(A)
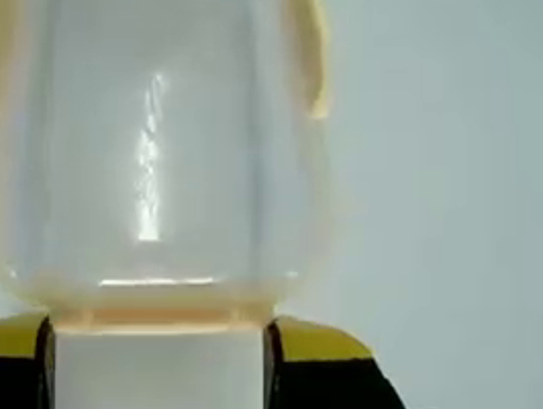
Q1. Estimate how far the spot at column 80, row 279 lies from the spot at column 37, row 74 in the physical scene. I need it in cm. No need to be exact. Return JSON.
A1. {"answer_cm": 10}

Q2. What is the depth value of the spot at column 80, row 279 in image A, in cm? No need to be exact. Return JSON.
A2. {"answer_cm": 16}

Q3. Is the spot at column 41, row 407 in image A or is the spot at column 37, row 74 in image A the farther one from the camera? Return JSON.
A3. {"answer": "spot at column 37, row 74 in image A"}

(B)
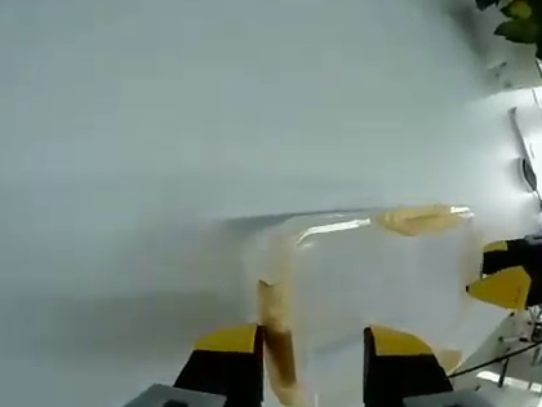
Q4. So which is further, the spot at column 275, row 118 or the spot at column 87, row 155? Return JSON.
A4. {"answer": "spot at column 275, row 118"}

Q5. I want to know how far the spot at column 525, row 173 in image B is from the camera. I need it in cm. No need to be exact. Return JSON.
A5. {"answer_cm": 35}

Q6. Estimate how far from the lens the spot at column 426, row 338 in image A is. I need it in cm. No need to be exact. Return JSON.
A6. {"answer_cm": 22}

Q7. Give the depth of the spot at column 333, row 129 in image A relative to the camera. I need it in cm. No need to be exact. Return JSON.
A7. {"answer_cm": 22}

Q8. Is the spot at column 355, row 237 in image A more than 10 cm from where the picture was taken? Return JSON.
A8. {"answer": true}

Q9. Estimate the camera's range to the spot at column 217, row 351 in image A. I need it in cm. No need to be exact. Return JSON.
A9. {"answer_cm": 19}

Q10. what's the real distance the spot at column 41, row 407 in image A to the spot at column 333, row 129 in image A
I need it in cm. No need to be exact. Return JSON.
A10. {"answer_cm": 19}

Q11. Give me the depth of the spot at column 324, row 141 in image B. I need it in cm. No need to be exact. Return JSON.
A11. {"answer_cm": 20}

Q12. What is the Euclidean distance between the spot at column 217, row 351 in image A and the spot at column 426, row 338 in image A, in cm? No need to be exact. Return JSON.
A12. {"answer_cm": 12}

